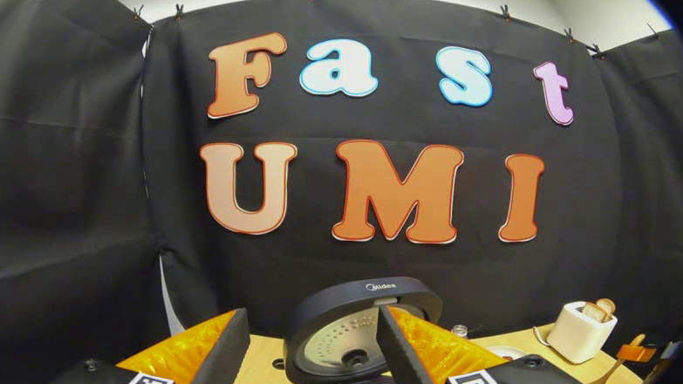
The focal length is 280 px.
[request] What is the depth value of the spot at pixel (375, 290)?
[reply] 29.1 cm
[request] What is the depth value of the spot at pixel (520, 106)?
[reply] 72.7 cm
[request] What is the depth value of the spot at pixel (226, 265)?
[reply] 81.5 cm
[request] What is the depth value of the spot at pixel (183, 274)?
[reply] 82.7 cm
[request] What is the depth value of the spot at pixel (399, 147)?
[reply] 73.4 cm
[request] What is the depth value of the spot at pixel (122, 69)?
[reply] 64.4 cm
